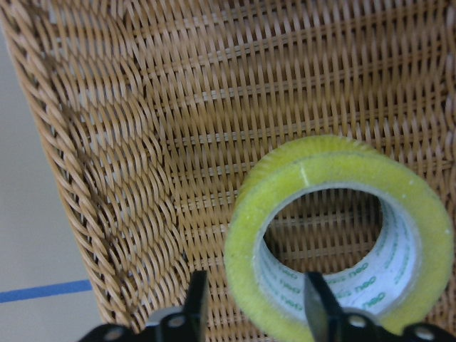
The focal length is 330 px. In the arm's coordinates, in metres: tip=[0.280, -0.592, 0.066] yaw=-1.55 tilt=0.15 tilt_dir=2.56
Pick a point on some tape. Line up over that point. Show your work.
Tape: at (397, 281)
Spot straight below the gripper: (256, 270)
Error right in the image ≈ 0.078 m
Error up in the image ≈ -0.010 m
Image right, in the arm's axes = (cos(yaw), sin(yaw)) = (cos(-1.55), sin(-1.55)) = (0.021, -1.000)
Image up, in the arm's axes = (-sin(yaw), cos(yaw)) = (1.000, 0.021)
Move = error right × image right + error up × image up = 0.078 × (0.021, -1.000) + (-0.010) × (1.000, 0.021) = (-0.008, -0.078) m
Target = tip + move = (0.280, -0.592) + (-0.008, -0.078) = (0.272, -0.670) m
Distance to move = √((-0.008)² + (-0.078)²) = 0.078 m
Lined up before moving (within 0.02 m)? 0.078 ≥ 0.02, so no
